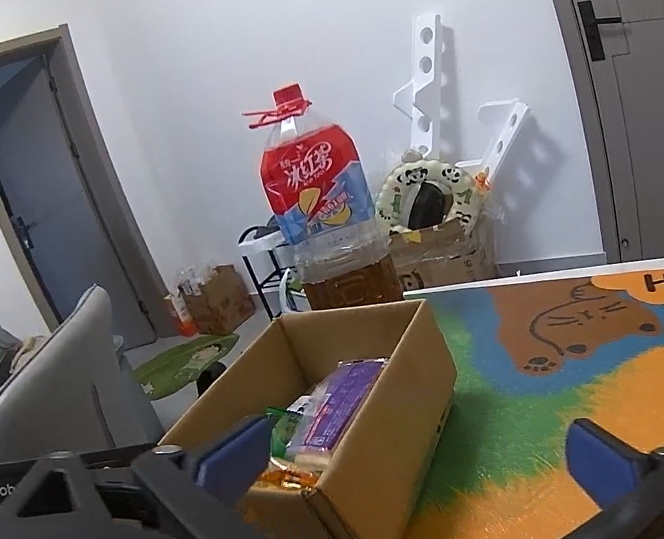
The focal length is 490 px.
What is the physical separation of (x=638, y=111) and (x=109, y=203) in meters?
2.740

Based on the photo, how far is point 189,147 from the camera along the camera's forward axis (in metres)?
2.535

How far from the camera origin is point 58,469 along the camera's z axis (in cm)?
8.1

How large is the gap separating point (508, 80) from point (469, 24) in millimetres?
269

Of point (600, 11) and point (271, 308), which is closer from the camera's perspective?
point (600, 11)

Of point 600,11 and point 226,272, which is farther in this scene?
point 226,272

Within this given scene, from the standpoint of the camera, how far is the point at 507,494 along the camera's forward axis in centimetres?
29.6

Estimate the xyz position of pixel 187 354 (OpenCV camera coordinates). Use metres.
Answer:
(-0.806, 0.453, 2.622)

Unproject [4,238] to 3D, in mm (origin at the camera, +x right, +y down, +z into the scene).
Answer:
(-1642, -181, 2050)

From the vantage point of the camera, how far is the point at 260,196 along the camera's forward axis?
97.40 inches

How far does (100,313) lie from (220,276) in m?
2.072

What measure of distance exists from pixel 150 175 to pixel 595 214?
2361 millimetres

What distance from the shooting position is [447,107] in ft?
6.111

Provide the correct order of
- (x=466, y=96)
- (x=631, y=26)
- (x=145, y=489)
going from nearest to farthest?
1. (x=145, y=489)
2. (x=631, y=26)
3. (x=466, y=96)

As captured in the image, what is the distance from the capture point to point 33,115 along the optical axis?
2561mm

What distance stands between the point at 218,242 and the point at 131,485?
2737 mm

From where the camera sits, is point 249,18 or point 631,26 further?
point 249,18

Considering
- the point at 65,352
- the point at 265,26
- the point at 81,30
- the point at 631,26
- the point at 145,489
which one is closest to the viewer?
the point at 145,489

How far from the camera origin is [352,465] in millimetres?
252

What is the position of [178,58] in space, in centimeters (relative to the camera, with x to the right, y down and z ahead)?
(-82.6, -108.8, 231.4)

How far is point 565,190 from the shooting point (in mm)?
1796

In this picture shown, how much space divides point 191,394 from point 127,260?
1097mm

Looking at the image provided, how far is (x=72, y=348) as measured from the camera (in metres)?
0.543
